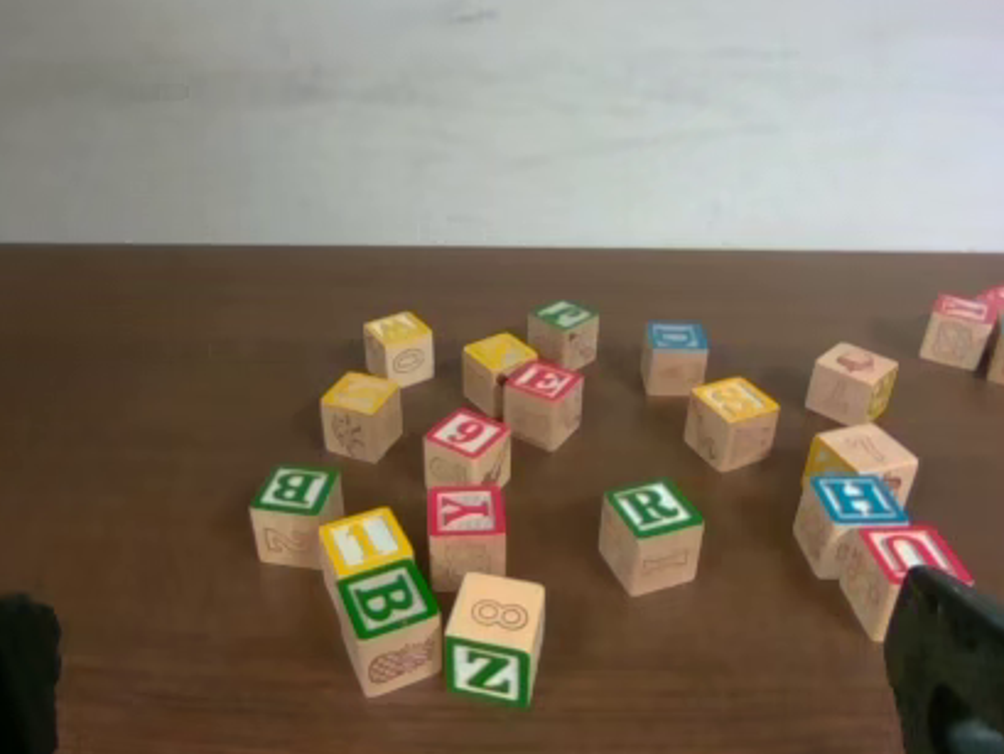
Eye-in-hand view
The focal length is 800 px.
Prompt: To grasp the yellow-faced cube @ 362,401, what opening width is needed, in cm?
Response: 3.9

